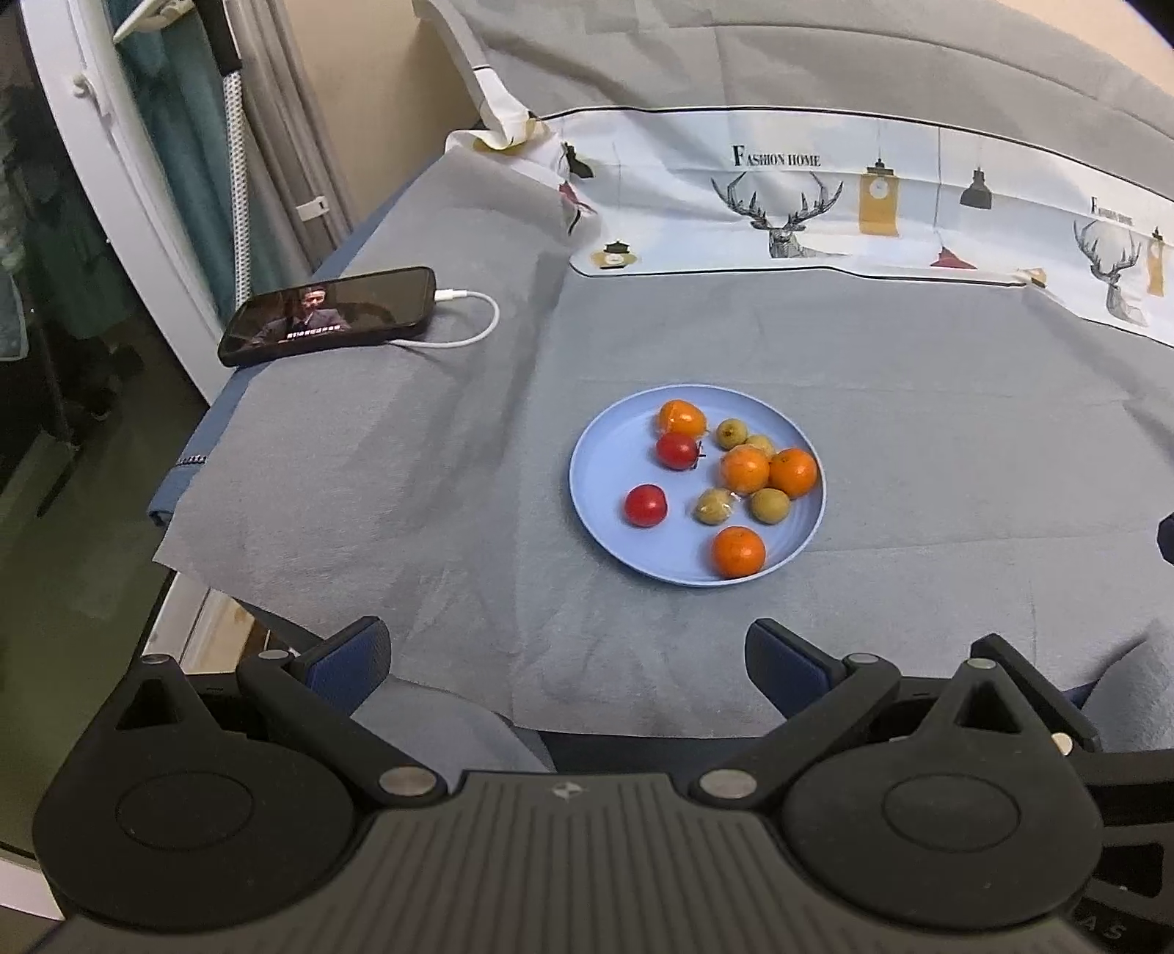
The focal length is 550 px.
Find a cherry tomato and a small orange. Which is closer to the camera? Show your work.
Cherry tomato: pixel (679, 452), depth ≈ 41.1 cm
Small orange: pixel (739, 551), depth ≈ 34.3 cm
Compare the depths: 34.3 < 41.1
Closer: small orange
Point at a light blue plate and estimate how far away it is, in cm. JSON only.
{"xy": [613, 459], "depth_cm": 43.0}
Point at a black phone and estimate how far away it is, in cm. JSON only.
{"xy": [356, 310], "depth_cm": 33.4}
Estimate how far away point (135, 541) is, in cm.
82.1
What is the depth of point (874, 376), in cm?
47.1
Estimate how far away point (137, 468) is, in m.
0.87
